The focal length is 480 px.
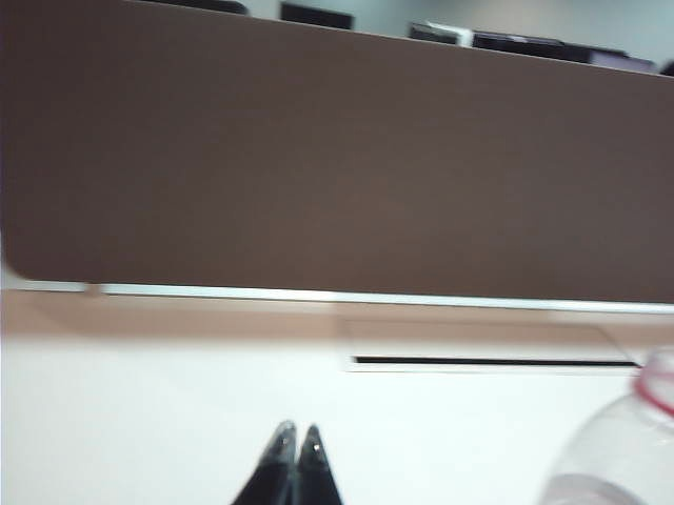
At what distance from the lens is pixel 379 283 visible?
667 millimetres

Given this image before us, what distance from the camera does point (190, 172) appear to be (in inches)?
22.06

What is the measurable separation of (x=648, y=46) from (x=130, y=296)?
12.477 ft

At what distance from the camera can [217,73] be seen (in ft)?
1.69

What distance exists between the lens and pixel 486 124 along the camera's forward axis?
575mm

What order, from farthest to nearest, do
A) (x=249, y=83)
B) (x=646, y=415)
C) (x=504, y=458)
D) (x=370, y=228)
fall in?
(x=370, y=228), (x=249, y=83), (x=504, y=458), (x=646, y=415)

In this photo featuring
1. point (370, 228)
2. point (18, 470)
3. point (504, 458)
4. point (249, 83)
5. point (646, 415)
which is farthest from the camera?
point (370, 228)

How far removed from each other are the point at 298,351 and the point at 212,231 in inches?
7.31

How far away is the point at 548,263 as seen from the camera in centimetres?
68.4

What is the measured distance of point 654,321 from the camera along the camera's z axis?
29.18 inches

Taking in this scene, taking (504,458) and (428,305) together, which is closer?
(504,458)

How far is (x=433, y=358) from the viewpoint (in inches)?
22.80

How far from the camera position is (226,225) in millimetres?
598

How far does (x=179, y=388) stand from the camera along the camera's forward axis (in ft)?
1.58

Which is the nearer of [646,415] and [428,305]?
[646,415]

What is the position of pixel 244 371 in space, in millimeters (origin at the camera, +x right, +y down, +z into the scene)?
(-109, 127, 515)

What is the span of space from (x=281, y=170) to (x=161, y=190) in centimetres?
14.3

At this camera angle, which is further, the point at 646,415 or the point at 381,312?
the point at 381,312

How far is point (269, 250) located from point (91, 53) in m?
0.29

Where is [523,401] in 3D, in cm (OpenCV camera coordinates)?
(19.5, 16.2, 52.6)

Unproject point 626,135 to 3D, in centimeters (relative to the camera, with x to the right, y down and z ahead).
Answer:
(35.1, -14.9, 60.2)

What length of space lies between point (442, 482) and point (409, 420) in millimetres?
74

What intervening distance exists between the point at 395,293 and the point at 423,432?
0.24 metres
